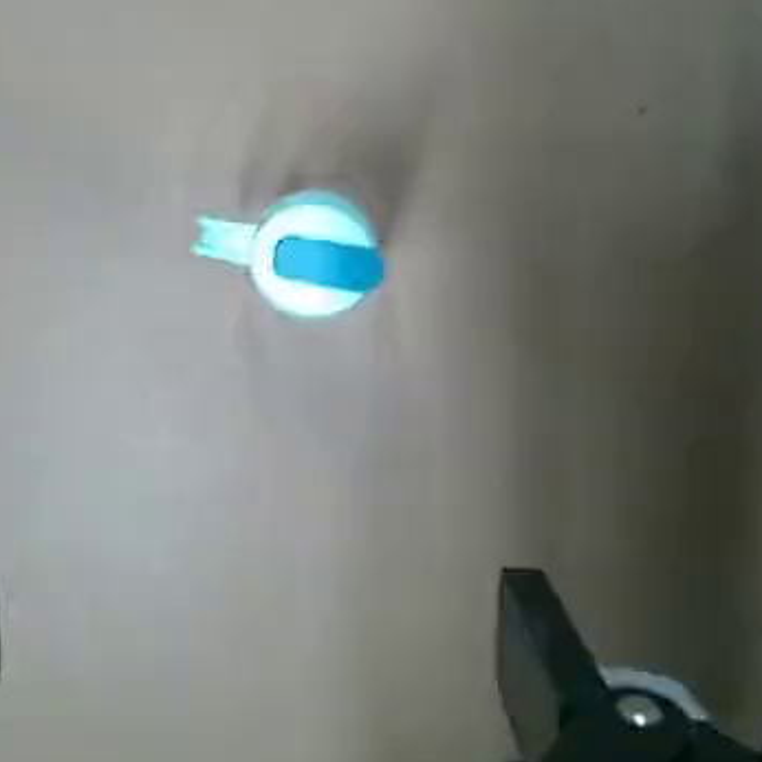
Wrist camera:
quick check: the upright seasoning bottle at 313,252 left or right of the tool tip
Answer: Right
In the wrist cam, what up/down offset separates the end effector's pointing axis from the upright seasoning bottle at 313,252?
Answer: Up: 43mm
How far should the end effector advance along its axis to be level with the upright seasoning bottle at 313,252?
Answer: Approx. 265mm
